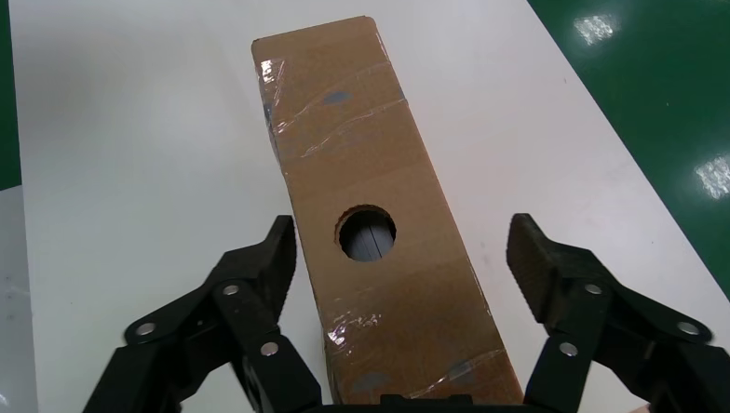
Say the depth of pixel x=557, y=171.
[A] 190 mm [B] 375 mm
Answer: [B] 375 mm
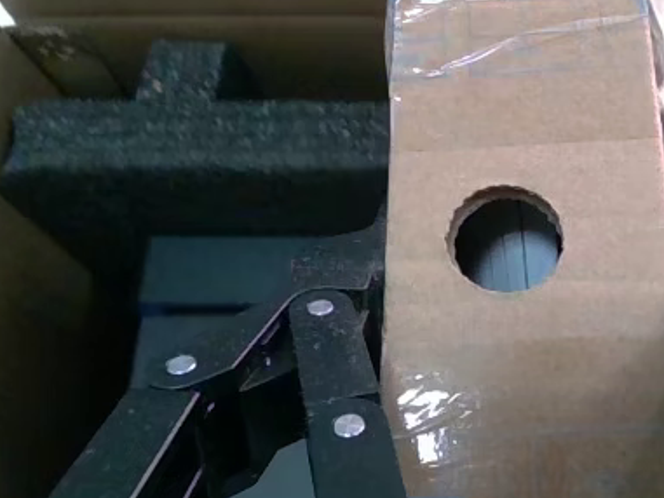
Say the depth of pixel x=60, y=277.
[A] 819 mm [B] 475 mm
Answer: [B] 475 mm
